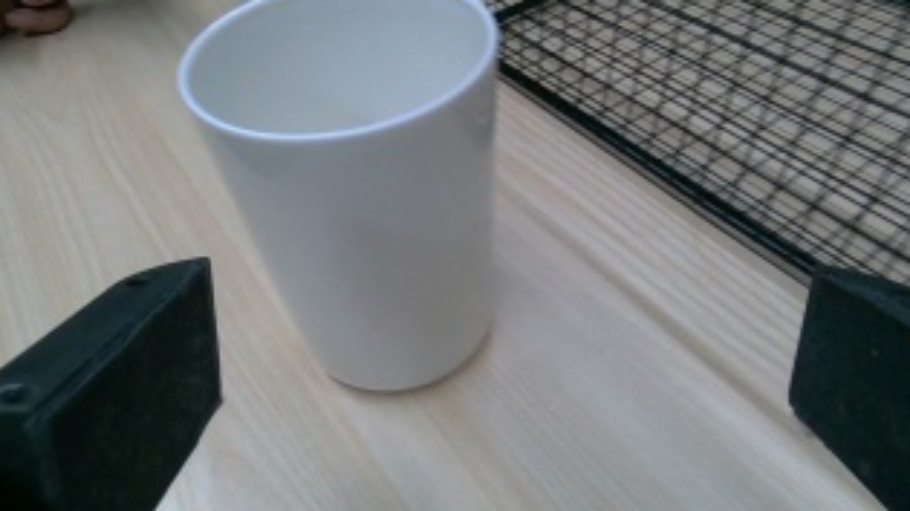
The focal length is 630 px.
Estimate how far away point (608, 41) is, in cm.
32.7
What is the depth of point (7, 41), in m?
0.39
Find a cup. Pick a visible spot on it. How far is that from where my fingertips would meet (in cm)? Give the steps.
Where the fingertips would meet: at (490, 273), depth ~ 11.2 cm
Cup: at (356, 180), depth ~ 12.8 cm
Ahead = object depth - fingertip depth = 12.8 - 11.2 = 1.6 cm
Right of the fingertips ~ -2.6 cm
Down from the fingertips ~ -1.8 cm
Straight-line distance = sqrt(ahead**2 + right**2 + down**2) = sqrt(1.6**2 + (-2.6)**2 + (-1.8)**2) = 3.5 cm
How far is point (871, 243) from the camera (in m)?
0.22
